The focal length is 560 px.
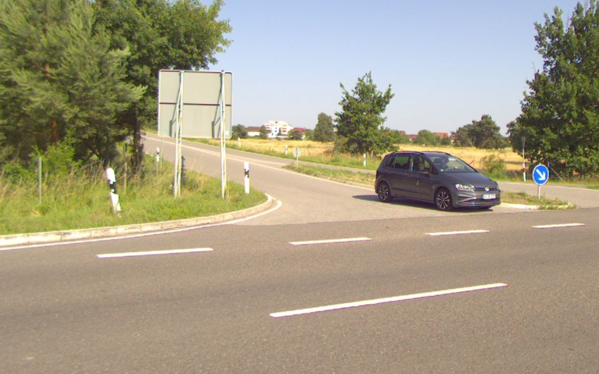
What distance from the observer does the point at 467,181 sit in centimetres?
1487

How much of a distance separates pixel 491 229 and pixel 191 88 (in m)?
8.74

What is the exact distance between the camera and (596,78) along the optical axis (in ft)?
108

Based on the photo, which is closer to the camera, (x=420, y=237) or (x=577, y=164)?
(x=420, y=237)

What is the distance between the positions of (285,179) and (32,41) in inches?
497

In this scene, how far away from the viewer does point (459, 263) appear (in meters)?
7.58

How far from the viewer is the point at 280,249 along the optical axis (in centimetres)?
866

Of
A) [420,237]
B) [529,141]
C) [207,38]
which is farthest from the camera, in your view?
[529,141]

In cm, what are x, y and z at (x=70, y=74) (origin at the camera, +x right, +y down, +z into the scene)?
(-602, -286, 1510)

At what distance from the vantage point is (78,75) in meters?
14.6

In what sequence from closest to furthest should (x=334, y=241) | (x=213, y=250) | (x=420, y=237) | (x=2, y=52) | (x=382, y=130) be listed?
(x=213, y=250), (x=334, y=241), (x=420, y=237), (x=2, y=52), (x=382, y=130)

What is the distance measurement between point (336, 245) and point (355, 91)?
37.9 meters

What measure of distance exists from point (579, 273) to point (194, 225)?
22.8 feet

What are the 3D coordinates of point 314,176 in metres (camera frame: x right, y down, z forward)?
(0.73, -0.49, 26.66)

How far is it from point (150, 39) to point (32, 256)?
11.0 meters

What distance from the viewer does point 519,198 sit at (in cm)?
1661

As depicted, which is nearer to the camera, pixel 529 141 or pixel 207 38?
pixel 207 38

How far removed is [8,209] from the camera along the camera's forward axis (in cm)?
1144

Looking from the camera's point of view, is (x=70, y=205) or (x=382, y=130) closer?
(x=70, y=205)

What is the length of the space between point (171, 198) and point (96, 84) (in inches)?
161

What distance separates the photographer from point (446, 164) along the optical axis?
56.2 feet

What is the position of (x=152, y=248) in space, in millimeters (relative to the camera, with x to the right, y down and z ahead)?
(-2196, 875, 8647)

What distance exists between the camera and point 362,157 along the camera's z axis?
4039 centimetres
